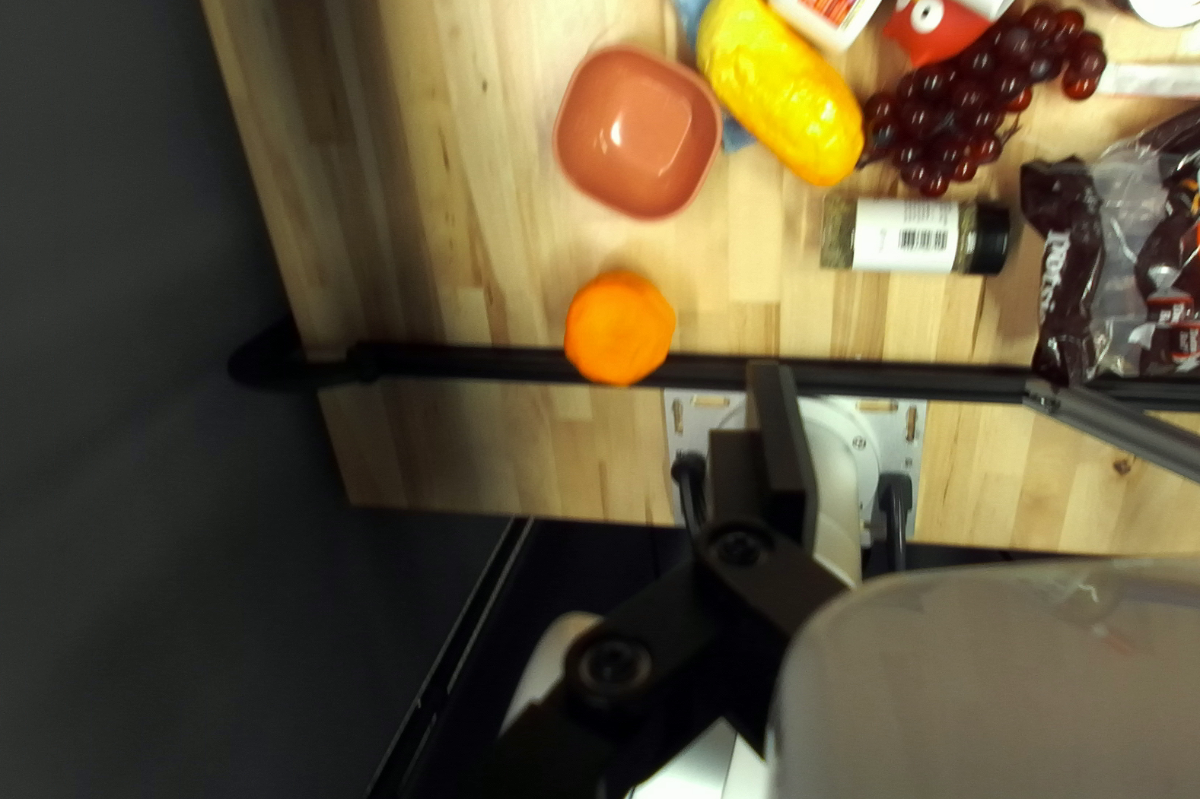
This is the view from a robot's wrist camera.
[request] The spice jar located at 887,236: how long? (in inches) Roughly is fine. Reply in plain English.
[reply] The longest visible dimension of the spice jar located at 887,236 is 4 in.
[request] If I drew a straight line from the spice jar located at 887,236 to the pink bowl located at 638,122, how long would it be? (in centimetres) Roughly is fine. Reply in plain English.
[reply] The actual distance between the spice jar located at 887,236 and the pink bowl located at 638,122 is close to 16 cm.
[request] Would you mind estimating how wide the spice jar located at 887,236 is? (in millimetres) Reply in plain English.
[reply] Width-wise, the spice jar located at 887,236 comes in at 41 mm.
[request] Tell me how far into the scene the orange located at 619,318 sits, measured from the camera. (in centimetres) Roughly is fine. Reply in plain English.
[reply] The orange located at 619,318 appears at a camera distance of 51 cm.
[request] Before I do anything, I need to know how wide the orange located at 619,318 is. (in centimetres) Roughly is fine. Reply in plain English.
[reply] In reality, the orange located at 619,318 is 7 cm wide.
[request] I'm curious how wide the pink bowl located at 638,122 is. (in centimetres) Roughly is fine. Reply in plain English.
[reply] For the pink bowl located at 638,122, the width is 10 cm.
